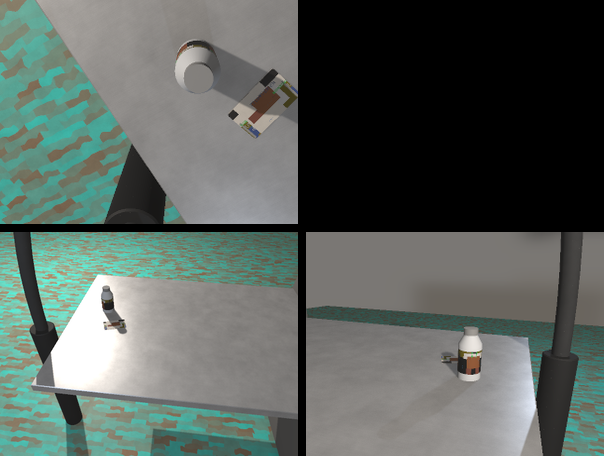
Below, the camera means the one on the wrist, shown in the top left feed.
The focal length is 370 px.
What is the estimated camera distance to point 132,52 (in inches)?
18.86

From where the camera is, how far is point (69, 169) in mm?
1250

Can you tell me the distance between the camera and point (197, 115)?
498 millimetres

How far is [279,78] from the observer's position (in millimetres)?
469

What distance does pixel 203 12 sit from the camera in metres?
0.453

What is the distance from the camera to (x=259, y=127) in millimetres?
493

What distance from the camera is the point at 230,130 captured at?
50.0cm

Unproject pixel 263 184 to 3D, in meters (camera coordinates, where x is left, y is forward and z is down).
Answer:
(-0.168, 0.522, 0.107)

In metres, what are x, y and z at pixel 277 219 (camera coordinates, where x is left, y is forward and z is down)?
(-0.196, 0.539, 0.164)

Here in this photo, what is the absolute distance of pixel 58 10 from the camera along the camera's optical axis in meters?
0.471

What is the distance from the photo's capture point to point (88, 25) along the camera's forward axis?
0.473 meters
